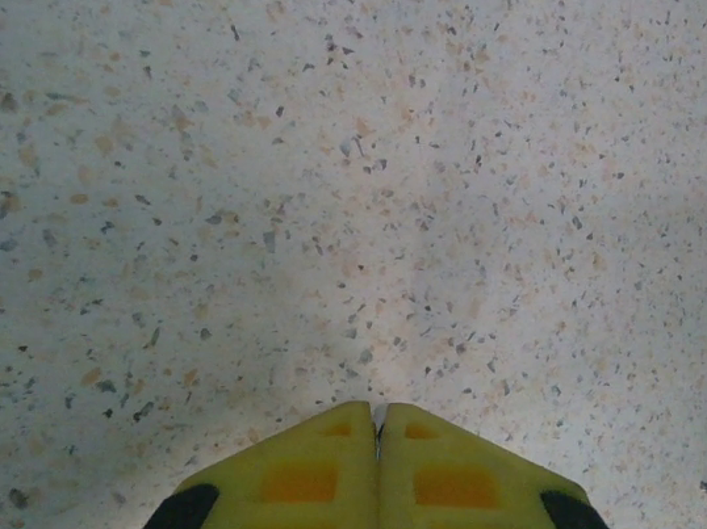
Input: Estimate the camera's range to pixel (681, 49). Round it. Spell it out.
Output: Nineteen centimetres.
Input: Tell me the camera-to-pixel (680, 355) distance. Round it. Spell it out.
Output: Nineteen centimetres.
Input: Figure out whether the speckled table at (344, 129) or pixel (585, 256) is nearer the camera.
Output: The speckled table at (344, 129).
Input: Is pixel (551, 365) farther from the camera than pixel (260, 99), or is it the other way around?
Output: Pixel (551, 365).
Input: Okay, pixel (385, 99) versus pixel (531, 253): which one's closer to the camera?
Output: Pixel (385, 99).
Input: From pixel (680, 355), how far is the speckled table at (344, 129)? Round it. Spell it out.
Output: Sixteen centimetres.
